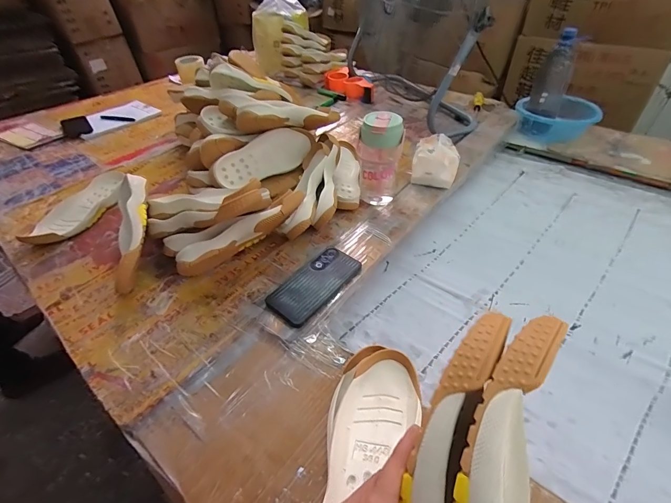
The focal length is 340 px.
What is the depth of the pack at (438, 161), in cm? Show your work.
Edges: (435, 133), (436, 187)
True size across the view ≈ 12.7 cm
Size in pixels = √((436 - 435)² + (187 - 133)²) = 54 px
Depth = focal length · true size / size in pixels = 340 · 12.7 / 54 = 80.0 cm
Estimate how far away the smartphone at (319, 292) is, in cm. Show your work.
Edges: (279, 316), (348, 255)
True size across the view ≈ 15.9 cm
Size in pixels = √((348 - 279)² + (316 - 255)²) = 92 px
Depth = focal length · true size / size in pixels = 340 · 15.9 / 92 = 58.8 cm
